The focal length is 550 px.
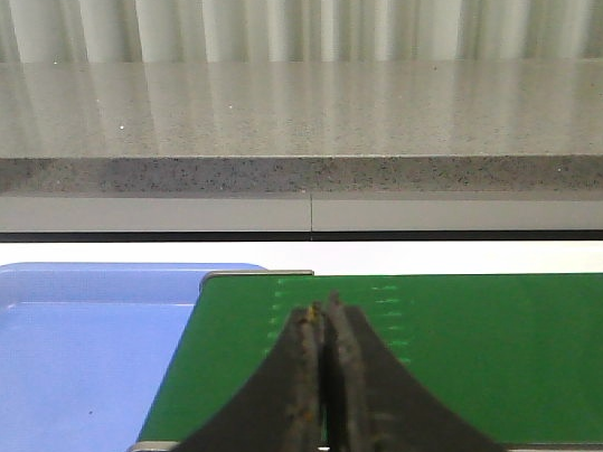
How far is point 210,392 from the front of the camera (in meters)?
0.287

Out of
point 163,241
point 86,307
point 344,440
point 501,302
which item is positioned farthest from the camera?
point 163,241

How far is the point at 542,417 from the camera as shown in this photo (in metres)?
0.260

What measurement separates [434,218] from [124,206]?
1.073ft

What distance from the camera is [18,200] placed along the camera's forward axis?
58.7 centimetres

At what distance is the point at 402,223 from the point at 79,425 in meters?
0.357

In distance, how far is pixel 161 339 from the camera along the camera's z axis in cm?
43.3

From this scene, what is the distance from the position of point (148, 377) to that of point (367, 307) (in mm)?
166

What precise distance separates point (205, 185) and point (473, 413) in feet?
1.227

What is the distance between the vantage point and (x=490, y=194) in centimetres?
54.8

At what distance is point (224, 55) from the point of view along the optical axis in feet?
3.453

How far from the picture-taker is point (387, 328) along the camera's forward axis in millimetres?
330

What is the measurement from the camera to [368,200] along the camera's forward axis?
22.35 inches

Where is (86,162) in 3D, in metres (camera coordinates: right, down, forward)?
(-0.215, -0.063, 0.560)

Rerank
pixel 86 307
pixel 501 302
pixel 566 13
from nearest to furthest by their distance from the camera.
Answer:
pixel 501 302 < pixel 86 307 < pixel 566 13

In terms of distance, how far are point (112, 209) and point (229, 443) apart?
55.7 cm

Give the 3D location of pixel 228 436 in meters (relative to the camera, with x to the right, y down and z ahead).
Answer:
(-0.009, 0.026, 0.069)

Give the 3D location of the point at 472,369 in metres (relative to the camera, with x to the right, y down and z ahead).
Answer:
(0.091, 0.077, 0.292)

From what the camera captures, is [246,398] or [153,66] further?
[153,66]

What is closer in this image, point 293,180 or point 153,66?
point 293,180

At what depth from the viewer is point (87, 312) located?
18.50 inches

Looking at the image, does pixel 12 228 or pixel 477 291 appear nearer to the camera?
pixel 477 291

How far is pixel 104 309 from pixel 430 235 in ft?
1.082
